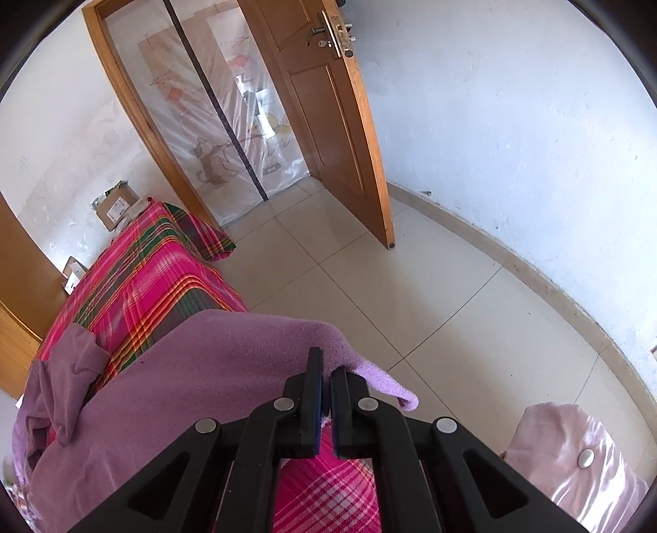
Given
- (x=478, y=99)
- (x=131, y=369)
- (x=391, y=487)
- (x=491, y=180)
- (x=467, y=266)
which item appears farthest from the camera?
(x=467, y=266)

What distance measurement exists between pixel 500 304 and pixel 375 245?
607 millimetres

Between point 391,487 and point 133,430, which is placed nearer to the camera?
point 391,487

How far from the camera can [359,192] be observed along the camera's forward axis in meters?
1.060

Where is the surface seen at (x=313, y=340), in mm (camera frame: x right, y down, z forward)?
(-7, 29, 136)

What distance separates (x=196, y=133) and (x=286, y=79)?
2.105 ft

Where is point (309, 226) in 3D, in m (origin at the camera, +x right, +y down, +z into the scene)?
(-0.093, -0.334, 1.361)

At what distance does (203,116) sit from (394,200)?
127.7 centimetres

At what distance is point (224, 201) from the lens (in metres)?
1.564

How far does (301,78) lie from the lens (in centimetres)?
83.3

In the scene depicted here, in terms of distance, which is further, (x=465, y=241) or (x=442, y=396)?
(x=465, y=241)

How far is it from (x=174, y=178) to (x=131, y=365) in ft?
4.316

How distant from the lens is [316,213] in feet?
4.656

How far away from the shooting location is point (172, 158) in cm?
108.6

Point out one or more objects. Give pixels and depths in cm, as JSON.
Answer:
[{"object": "plaid bed", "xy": [156, 279], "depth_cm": 23.4}]

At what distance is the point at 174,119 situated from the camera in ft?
3.466

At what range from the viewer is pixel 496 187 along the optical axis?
27.40 inches

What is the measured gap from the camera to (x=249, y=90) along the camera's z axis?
1191 mm
